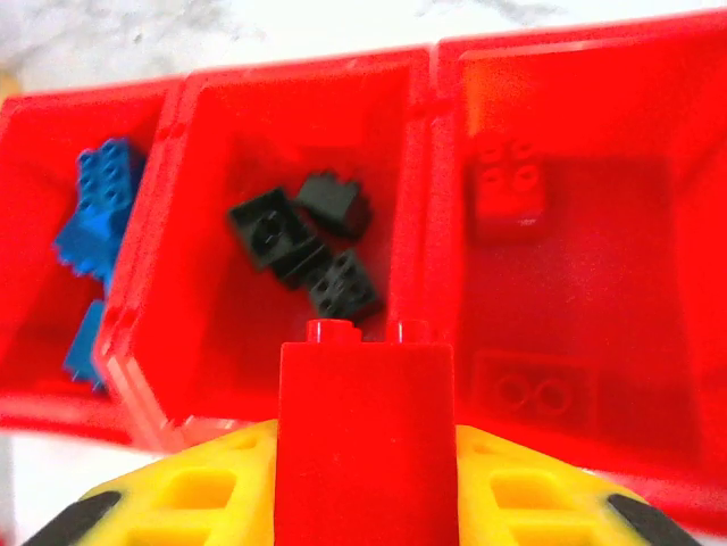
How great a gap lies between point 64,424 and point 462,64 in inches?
10.06

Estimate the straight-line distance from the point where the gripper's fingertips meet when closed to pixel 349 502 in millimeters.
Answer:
21

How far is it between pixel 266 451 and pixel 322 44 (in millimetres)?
302

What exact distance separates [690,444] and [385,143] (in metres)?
0.19

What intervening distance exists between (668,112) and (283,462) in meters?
0.21

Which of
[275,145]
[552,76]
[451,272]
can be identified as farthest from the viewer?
[275,145]

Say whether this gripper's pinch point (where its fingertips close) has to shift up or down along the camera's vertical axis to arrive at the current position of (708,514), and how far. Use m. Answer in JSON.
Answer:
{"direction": "down", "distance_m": 0.043}

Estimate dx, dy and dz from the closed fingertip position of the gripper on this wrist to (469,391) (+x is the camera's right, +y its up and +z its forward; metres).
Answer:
(0.047, -0.015, 0.106)

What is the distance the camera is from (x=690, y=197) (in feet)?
0.65

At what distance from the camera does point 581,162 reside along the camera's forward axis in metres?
0.23

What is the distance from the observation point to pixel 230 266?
0.24 m

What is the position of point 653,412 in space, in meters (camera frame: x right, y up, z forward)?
(0.124, -0.058, 0.189)

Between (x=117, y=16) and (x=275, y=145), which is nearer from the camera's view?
(x=275, y=145)

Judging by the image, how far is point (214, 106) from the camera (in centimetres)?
21.8

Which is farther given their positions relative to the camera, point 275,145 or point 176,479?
point 275,145

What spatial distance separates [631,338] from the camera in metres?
0.20

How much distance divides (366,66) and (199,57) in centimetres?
20.8

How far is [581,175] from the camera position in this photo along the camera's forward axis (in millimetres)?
229

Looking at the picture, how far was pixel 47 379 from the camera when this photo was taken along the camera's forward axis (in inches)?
10.00

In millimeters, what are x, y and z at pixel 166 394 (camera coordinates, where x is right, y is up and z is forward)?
(-85, -51, 193)

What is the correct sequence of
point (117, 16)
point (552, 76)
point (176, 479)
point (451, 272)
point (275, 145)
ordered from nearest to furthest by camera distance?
1. point (176, 479)
2. point (451, 272)
3. point (552, 76)
4. point (275, 145)
5. point (117, 16)

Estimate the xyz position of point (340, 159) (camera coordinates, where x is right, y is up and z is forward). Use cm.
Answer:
(-1.3, 6.7, 25.8)

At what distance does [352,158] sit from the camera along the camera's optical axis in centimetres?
25.5

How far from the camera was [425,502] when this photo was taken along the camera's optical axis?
0.07 m

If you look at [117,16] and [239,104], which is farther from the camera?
[117,16]

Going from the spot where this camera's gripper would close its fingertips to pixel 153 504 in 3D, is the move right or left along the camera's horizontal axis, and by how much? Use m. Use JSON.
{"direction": "left", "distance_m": 0.029}

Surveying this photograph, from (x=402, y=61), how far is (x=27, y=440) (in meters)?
0.30
